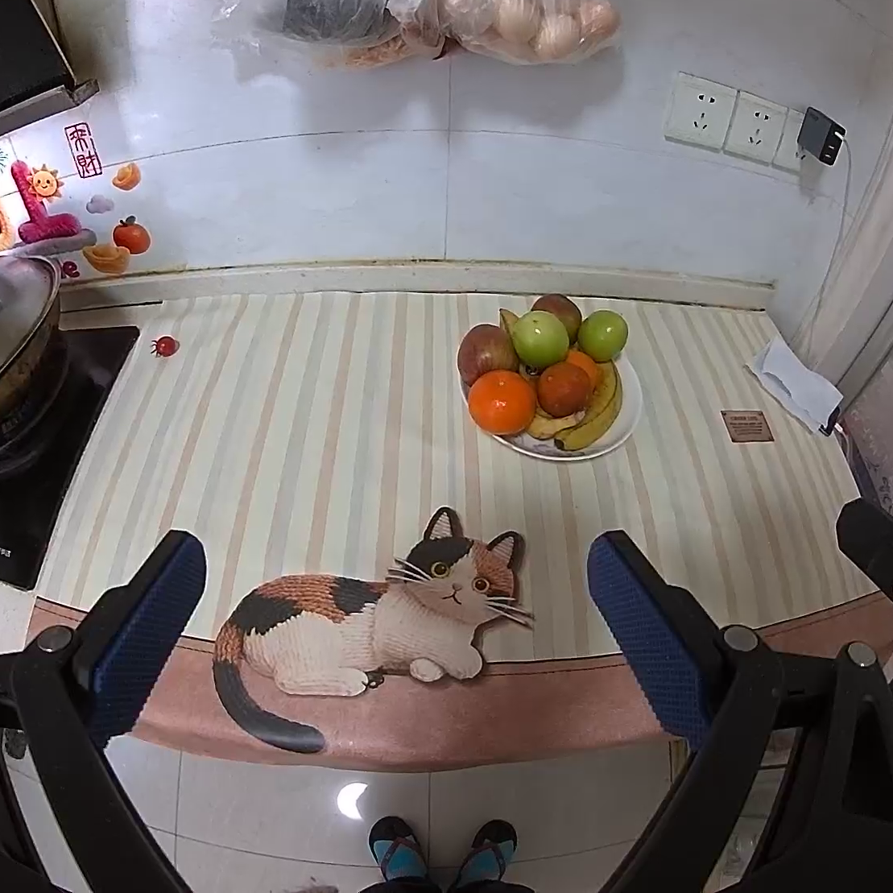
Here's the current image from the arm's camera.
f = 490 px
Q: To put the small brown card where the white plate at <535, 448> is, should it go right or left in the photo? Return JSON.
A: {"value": "left"}
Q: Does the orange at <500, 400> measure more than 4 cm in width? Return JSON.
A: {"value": true}
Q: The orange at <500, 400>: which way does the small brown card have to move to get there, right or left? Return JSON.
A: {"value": "left"}
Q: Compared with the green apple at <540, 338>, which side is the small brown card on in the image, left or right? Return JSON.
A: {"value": "right"}
